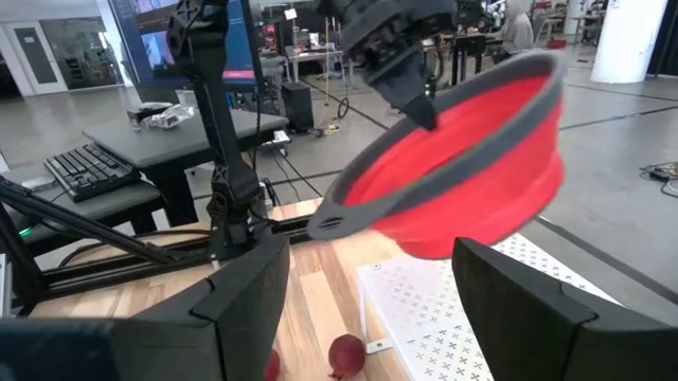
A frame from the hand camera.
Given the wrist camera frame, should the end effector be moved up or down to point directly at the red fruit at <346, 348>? Down
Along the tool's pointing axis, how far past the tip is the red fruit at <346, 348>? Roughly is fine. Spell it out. Nine inches
